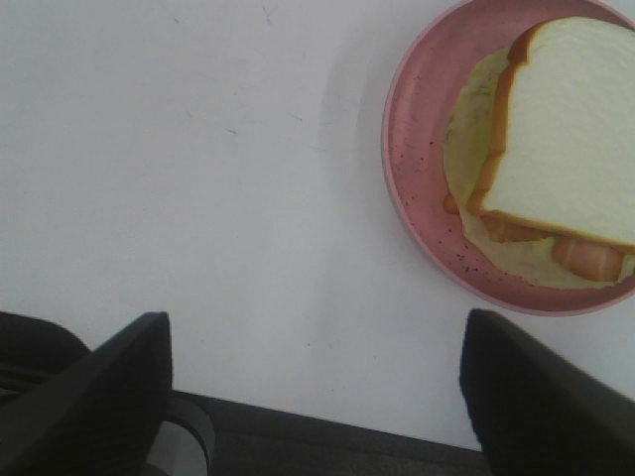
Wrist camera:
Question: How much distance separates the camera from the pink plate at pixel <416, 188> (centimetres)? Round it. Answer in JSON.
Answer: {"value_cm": 32}

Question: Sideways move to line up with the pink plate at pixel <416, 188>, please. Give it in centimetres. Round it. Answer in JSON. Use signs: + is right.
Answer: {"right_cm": 7}

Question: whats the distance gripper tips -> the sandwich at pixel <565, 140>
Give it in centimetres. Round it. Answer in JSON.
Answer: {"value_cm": 23}

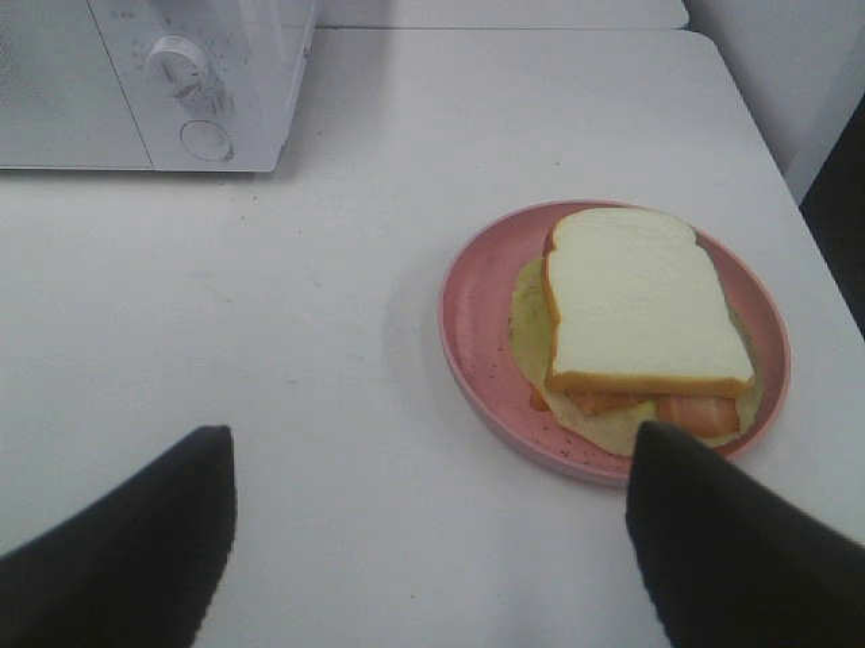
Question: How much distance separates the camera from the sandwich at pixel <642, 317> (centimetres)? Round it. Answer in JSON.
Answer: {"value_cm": 38}

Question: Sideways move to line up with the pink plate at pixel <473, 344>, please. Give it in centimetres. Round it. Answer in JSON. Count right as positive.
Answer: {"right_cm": 3}

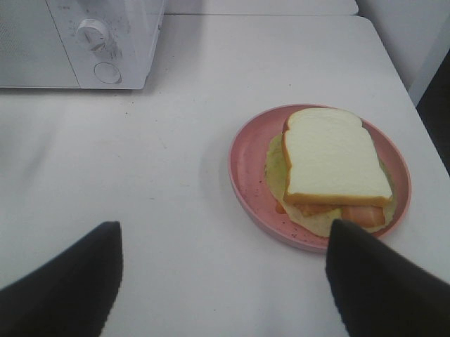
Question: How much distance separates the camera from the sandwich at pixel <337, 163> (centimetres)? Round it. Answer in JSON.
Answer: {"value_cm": 38}

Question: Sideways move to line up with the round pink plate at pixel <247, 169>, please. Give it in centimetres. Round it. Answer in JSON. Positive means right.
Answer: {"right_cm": 3}

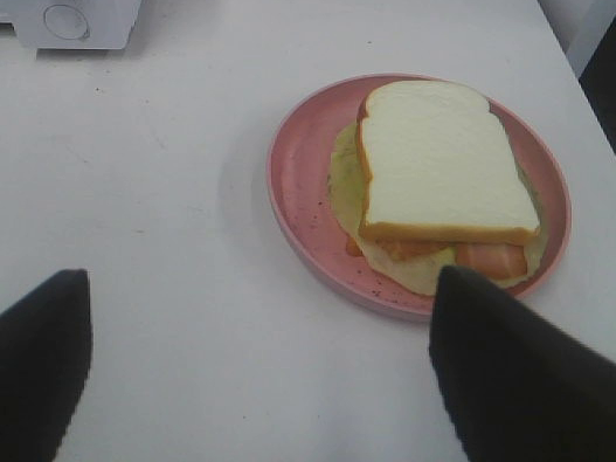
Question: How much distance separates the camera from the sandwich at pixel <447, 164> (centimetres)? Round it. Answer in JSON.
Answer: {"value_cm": 39}

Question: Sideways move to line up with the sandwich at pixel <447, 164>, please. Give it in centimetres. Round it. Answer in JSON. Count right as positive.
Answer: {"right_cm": 13}

